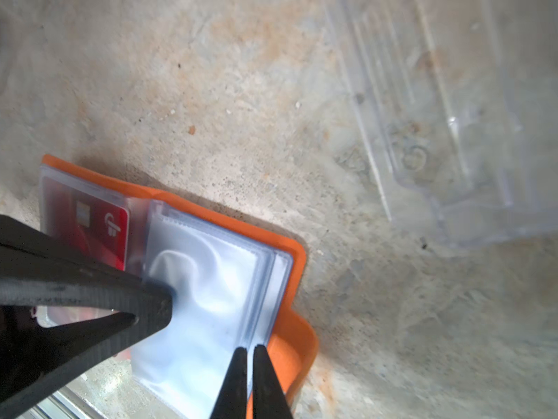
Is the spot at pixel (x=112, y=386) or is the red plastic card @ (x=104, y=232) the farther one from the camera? spot at pixel (x=112, y=386)
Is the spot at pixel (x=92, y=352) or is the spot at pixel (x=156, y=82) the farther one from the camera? spot at pixel (x=156, y=82)
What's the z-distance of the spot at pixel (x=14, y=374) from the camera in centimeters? 7.0
